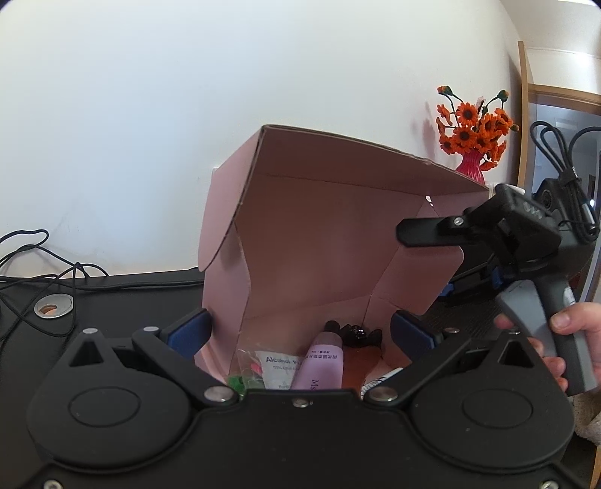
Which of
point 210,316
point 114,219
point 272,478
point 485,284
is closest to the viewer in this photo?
point 272,478

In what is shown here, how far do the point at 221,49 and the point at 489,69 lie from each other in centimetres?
122.2

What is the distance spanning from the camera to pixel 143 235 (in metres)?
0.370

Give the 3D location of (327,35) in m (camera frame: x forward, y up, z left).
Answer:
(0.445, 0.420, -0.053)

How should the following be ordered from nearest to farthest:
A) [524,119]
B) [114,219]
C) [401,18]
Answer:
[114,219], [401,18], [524,119]

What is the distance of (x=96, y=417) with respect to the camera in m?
0.040

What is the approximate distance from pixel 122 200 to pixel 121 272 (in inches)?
4.24

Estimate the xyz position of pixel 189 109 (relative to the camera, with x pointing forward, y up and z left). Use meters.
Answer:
(0.359, 0.202, 0.165)

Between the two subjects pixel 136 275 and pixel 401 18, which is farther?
pixel 401 18

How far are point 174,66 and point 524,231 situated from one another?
45.7cm

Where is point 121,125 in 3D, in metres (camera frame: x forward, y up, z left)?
(0.309, 0.168, 0.251)

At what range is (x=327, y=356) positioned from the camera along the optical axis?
0.196 metres

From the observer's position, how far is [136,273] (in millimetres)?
375

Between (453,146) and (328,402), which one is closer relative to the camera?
(328,402)

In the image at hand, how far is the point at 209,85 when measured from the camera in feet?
1.194

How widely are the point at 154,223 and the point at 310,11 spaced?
487 mm

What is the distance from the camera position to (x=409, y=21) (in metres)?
0.551

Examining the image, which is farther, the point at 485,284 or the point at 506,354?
the point at 485,284

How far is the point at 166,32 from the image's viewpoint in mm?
296

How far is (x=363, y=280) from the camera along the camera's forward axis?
23.9 centimetres

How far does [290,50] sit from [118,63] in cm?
29.6

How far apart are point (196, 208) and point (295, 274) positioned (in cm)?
27.4

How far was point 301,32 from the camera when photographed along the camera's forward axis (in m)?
0.415
